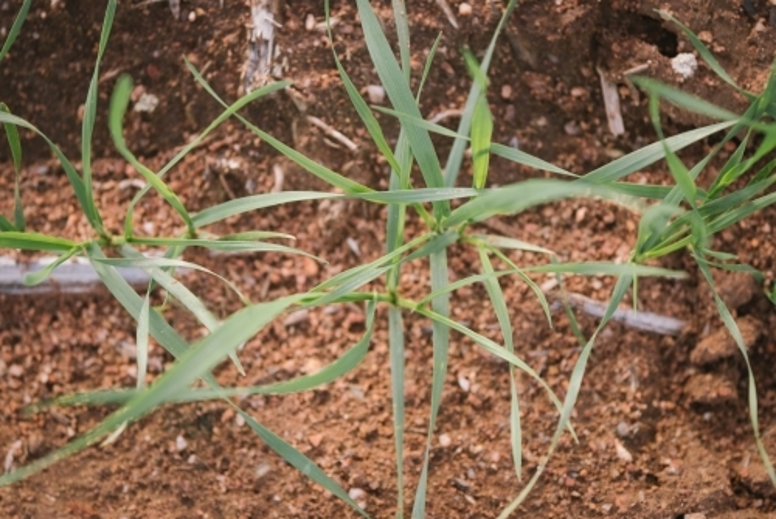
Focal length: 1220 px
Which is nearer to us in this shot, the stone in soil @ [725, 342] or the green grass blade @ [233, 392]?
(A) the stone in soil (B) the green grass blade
B
